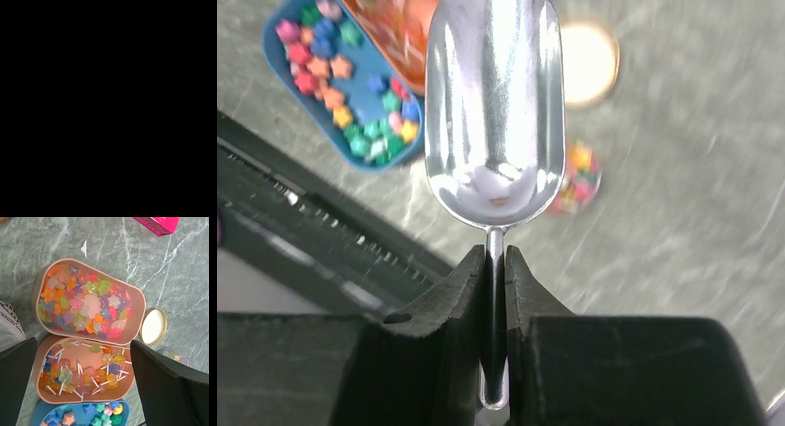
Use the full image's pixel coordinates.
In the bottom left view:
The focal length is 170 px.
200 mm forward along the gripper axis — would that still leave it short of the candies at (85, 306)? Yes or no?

No.

